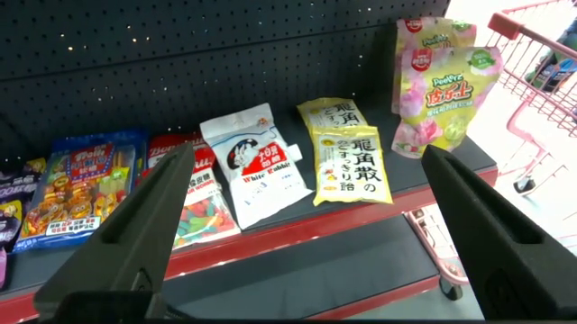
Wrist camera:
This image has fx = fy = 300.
depth of the spot at (x=301, y=198)	51.1cm
measured depth of the spot at (x=223, y=84)	59.4cm
the spot at (x=496, y=31) ↔ the spot at (x=356, y=220) distance	44.7cm
camera depth of the spot at (x=58, y=177)	50.7cm
camera depth of the spot at (x=496, y=31)	55.3cm
Distance (the spot at (x=193, y=49), the spot at (x=301, y=198))	33.1cm
